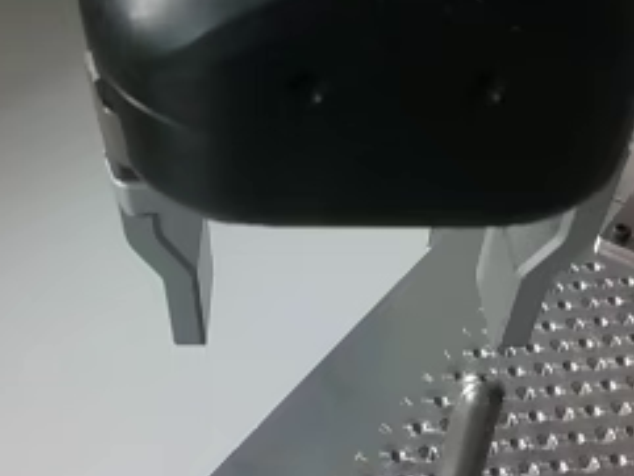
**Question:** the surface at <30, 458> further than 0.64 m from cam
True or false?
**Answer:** true

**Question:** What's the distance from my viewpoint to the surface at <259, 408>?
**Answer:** It's 1.22 m away.

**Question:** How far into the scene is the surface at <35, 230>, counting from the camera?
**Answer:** 1.50 m or so.

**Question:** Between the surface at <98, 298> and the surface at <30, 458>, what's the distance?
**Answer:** Approximately 0.32 m.

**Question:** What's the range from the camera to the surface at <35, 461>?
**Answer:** Around 1.12 m.

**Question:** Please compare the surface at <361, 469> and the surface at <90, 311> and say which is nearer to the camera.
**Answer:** I'd say the surface at <361, 469>.

